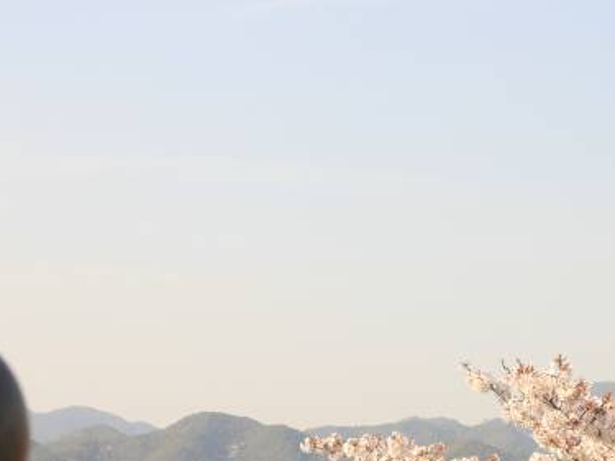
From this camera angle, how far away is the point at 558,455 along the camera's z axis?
7919 millimetres

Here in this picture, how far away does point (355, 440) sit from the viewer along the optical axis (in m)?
9.23

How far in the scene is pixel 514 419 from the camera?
8.22 metres

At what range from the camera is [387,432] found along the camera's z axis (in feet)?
31.5

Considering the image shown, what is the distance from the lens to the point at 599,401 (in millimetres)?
8005
